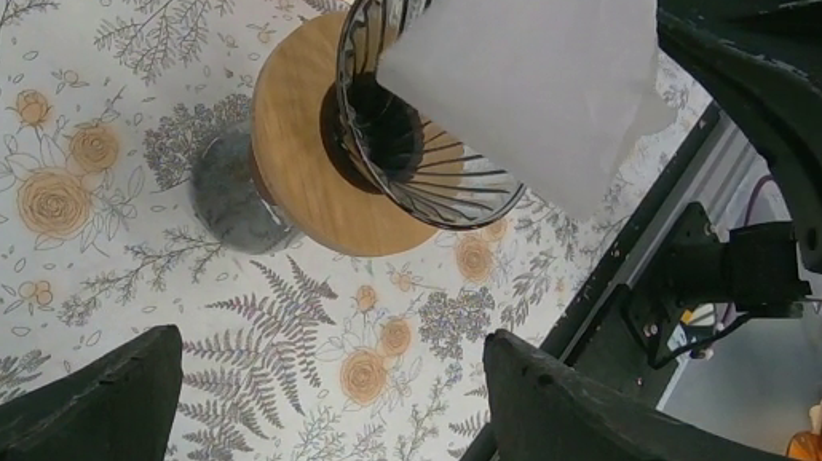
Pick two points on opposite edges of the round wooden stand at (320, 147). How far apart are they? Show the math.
Real span ≈ 10.4 cm
Endpoints: (278, 44), (366, 256)
Span in the image = √((366 − 278)² + (256 − 44)²) = 230 px
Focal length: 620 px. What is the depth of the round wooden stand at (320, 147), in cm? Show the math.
Depth = focal length × real span / span in the image = 620 × 10.4 / 230 = 28.0 cm
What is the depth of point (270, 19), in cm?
44.2
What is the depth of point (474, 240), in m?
0.529
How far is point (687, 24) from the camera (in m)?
0.214
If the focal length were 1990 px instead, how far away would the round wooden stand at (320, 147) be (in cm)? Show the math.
Depth = focal length × real span / span in the image = 1990 × 10.4 / 230 = 90.0 cm
